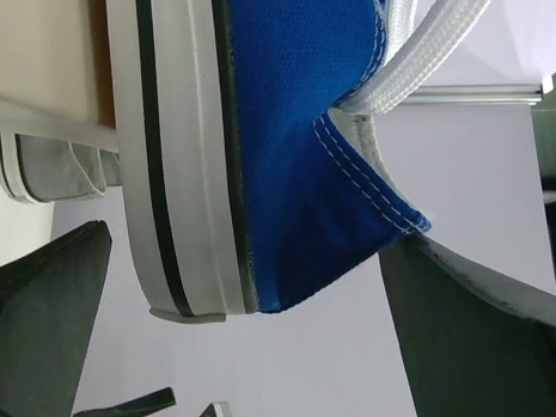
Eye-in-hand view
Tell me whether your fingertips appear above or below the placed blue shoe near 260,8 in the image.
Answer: below
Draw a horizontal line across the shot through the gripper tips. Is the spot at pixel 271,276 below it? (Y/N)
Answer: Y
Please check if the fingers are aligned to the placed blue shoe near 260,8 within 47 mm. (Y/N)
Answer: N
